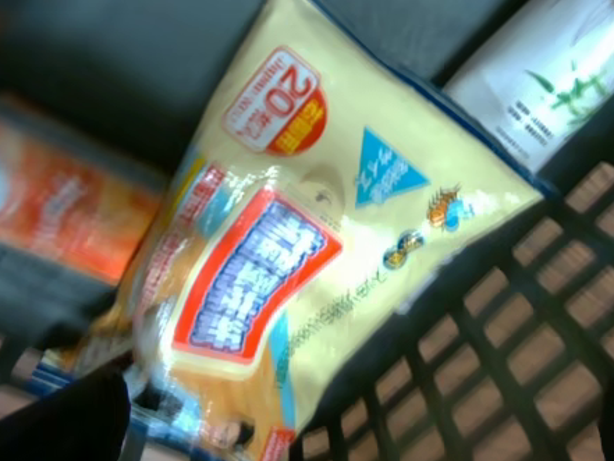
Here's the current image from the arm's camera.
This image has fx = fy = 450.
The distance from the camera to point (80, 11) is 18.5 cm.
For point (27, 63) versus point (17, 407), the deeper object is point (17, 407).
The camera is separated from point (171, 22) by 19.1 cm.
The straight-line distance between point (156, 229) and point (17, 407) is 11.0 cm.
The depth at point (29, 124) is 18.3 cm.
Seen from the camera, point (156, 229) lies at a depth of 19.5 cm.
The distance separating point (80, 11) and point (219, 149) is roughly 7.6 cm.
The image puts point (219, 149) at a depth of 18.1 cm.
